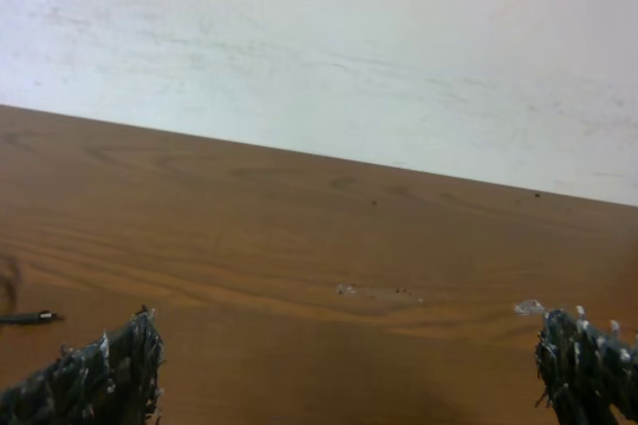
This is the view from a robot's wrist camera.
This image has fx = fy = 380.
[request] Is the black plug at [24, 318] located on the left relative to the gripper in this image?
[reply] Yep
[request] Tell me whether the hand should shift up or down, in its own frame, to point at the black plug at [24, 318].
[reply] down
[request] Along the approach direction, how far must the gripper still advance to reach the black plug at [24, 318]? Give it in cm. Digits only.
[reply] 14.2
